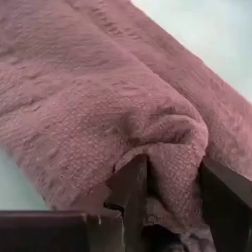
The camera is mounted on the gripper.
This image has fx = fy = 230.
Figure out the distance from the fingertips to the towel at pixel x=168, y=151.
Roughly 1.3 centimetres.
